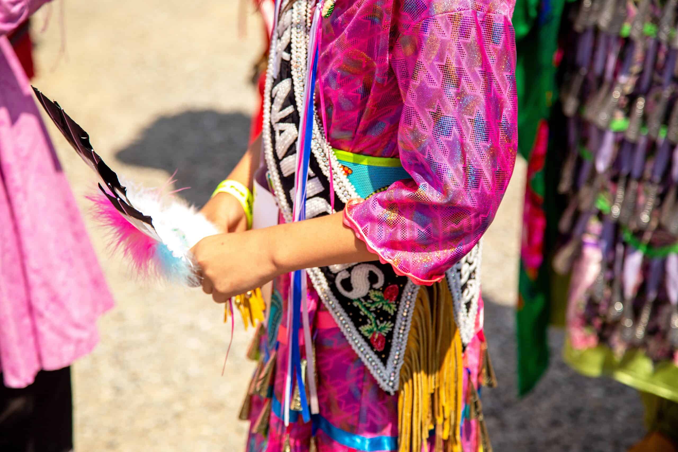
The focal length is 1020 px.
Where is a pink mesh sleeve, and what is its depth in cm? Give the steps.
Position in the image: (445, 142)
Edge pixels: (413, 278), (478, 12)
Apparent span = √((478 - 413)² + (278 - 12)²) = 274 px
True span ≈ 27.9 cm
Depth = focal length × true span / apparent span = 1020 × 27.9 / 274 = 103.9 cm
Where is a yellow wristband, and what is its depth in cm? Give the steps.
Position in the image: (239, 196)
Edge pixels: (224, 180), (251, 226)
Apparent span = √((251 - 224)² + (226 - 180)²) = 53 px
True span ≈ 7.0 cm
Depth = focal length × true span / apparent span = 1020 × 7.0 / 53 = 134.7 cm
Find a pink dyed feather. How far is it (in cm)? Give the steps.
Position in the image: (125, 236)
Edge pixels: (91, 195), (158, 275)
Apparent span = √((158 - 91)² + (275 - 195)²) = 104 px
True span ≈ 12.3 cm
Depth = focal length × true span / apparent span = 1020 × 12.3 / 104 = 120.6 cm
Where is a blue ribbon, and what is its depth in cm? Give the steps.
Position in the image: (298, 273)
Edge pixels: (303, 417), (316, 48)
Apparent span = √((316 - 303)² + (417 - 48)²) = 369 px
True span ≈ 43.6 cm
Depth = focal length × true span / apparent span = 1020 × 43.6 / 369 = 120.5 cm
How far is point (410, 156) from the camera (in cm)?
106.3
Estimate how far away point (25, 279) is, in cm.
153.5
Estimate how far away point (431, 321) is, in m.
1.21
